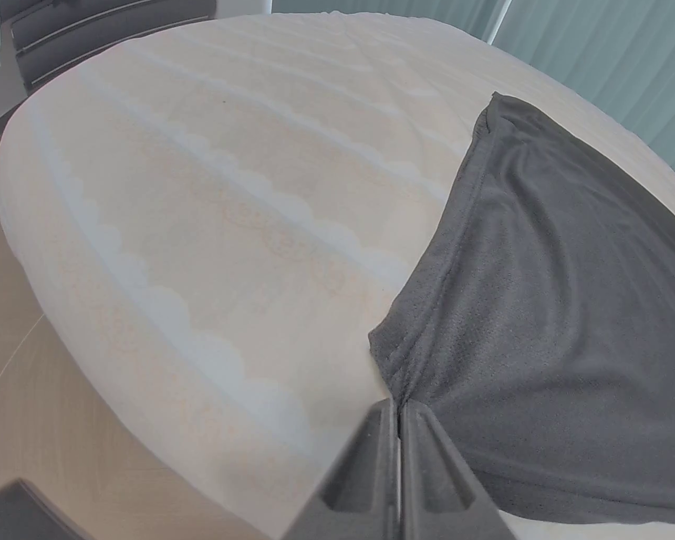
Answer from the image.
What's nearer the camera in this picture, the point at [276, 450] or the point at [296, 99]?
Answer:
The closer one is the point at [276, 450].
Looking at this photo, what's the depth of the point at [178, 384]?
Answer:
Roughly 9.4 centimeters.
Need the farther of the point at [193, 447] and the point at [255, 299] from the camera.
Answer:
The farther one is the point at [255, 299].
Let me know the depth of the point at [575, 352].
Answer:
I'd estimate 10.4 centimeters.
